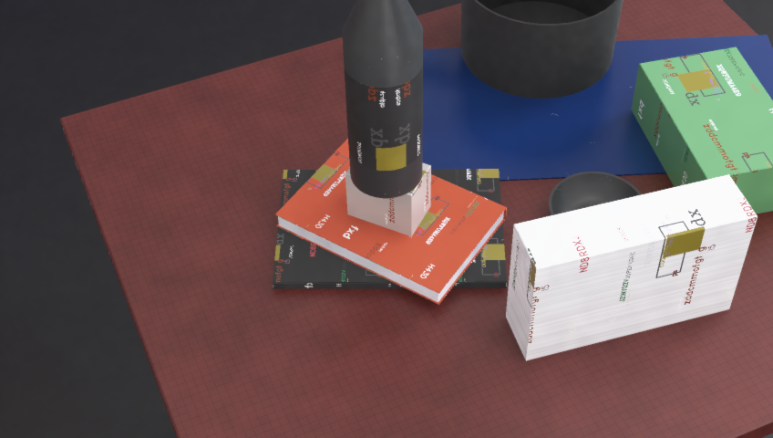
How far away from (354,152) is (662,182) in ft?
1.27

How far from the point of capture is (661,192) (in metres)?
1.17

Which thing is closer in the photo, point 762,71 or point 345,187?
point 345,187

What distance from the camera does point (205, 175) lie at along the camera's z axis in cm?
139.9

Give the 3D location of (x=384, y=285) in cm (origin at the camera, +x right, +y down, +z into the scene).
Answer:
(-0.2, 7.0, 127.1)

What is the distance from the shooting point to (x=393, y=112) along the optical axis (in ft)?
3.77

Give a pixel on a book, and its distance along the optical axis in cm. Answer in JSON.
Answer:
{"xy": [387, 249], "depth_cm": 127.4}

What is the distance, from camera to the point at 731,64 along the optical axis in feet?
4.59

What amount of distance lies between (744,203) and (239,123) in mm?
613

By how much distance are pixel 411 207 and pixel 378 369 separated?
0.17 metres

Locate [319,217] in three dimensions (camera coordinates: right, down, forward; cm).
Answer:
(-7.3, -0.1, 130.8)

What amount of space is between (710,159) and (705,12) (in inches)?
14.51

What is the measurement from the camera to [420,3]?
2.63 metres

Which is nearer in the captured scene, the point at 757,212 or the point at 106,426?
the point at 757,212

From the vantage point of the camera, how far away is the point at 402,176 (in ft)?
4.00

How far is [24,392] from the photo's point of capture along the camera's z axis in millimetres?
1950

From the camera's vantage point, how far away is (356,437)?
1153 millimetres

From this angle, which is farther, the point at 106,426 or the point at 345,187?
the point at 106,426
